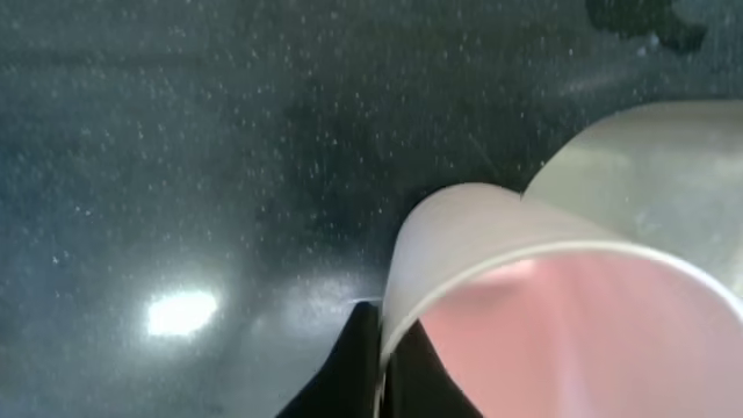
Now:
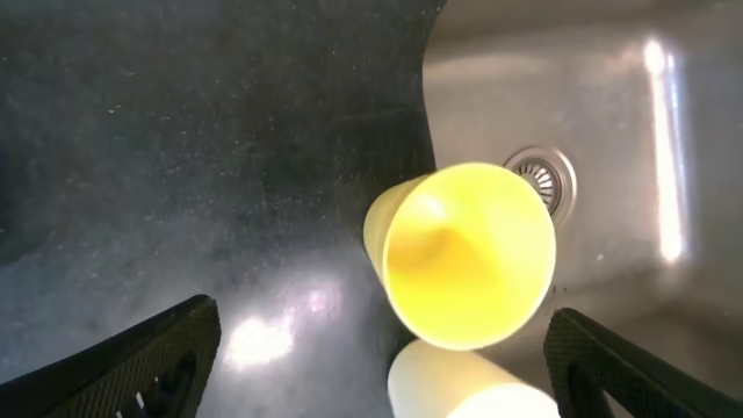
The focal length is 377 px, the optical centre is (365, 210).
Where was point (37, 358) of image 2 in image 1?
out of view
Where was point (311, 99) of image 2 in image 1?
[343, 262]
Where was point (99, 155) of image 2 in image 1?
[41, 312]
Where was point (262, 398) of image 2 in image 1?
out of view
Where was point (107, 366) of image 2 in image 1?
on the gripper
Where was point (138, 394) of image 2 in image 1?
on the gripper
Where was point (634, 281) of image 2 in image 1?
out of view
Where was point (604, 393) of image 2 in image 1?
on the gripper
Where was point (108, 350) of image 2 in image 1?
on the gripper
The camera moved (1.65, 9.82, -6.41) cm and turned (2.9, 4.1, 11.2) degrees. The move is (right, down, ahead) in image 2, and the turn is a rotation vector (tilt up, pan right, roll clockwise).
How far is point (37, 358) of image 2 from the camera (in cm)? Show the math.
Same point in image 1: out of view, so can't triangulate
Estimated depth: about 19.1 cm
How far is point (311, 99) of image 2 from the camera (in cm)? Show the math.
Same point in image 1: (343, 262)
Lens distortion: small
With the camera's turn undone = (343, 262) rotated by (-2.9, -4.1, -11.2) degrees = (328, 288)
Parallax in y = 288 - 99 = 189 px
Pixels from centre = 288 - 210 = 78 px
Depth = (focal length * move down - pixels from centre * move ahead) / parallax = (377 * 9.82 - 78 * (-6.41)) / 189 = (3702.14 - (-499.98)) / 189 = 4202.12 / 189 = 22.2 cm
